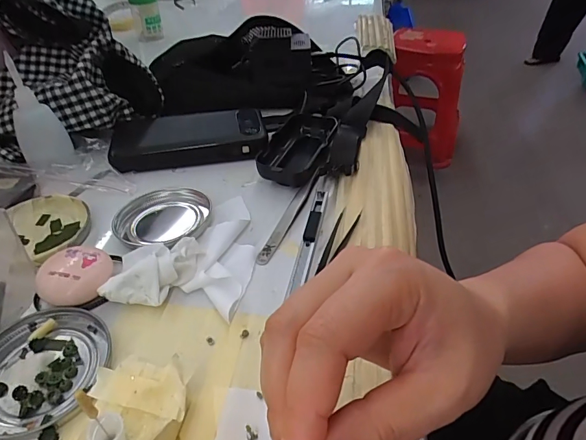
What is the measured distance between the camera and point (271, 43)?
19.29 inches

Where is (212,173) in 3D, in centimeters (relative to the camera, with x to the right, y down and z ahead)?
(-8.0, -4.6, 40.1)

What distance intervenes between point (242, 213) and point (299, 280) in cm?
8.6

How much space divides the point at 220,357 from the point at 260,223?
0.122 meters

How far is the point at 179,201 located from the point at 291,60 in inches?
9.86

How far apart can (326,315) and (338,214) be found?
0.204m

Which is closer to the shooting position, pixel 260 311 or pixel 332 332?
pixel 332 332

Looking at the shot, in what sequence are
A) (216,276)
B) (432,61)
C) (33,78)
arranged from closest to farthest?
(216,276), (33,78), (432,61)

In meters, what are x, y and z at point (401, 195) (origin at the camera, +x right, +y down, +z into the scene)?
(0.097, -0.022, 0.368)

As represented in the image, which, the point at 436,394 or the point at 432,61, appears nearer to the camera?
the point at 436,394

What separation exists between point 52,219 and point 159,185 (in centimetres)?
9.5

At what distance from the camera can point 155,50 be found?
74.0 cm

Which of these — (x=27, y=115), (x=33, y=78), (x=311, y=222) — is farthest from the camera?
(x=33, y=78)

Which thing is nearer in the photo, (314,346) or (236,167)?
(314,346)

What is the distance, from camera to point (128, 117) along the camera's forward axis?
0.437 meters

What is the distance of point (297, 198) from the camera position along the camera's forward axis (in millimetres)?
359

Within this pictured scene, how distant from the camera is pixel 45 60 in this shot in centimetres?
42.0

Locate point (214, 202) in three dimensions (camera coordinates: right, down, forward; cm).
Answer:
(-7.0, -1.6, 36.0)

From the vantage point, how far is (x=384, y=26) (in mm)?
746

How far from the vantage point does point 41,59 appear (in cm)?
41.9

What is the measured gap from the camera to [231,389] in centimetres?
23.2

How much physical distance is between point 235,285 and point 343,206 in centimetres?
11.7

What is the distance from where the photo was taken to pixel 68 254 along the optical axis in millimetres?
281
